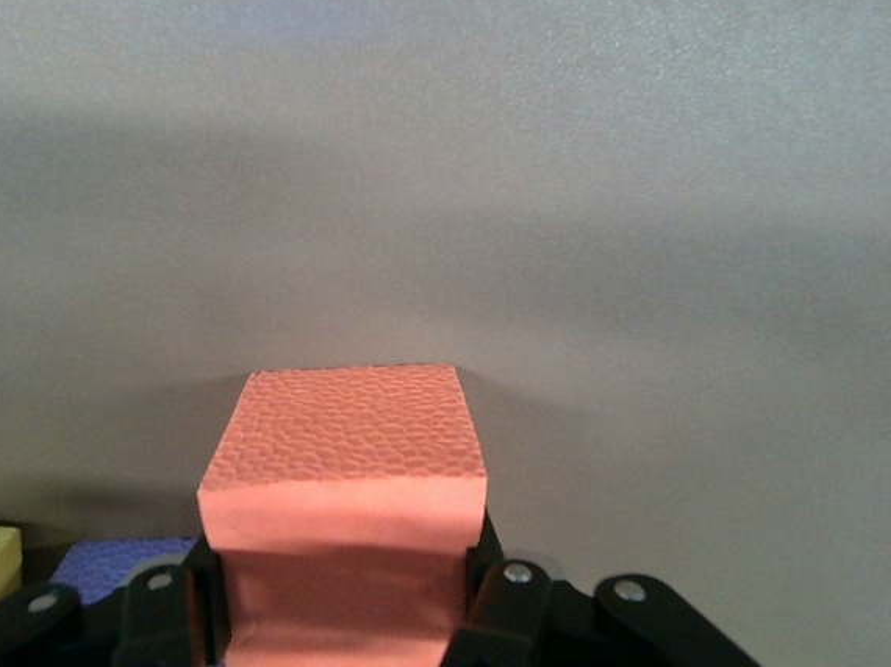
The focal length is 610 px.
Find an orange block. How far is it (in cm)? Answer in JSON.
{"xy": [339, 495], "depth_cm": 12.3}
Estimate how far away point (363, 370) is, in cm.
17.3
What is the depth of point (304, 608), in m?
0.130
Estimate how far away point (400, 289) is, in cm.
16.9
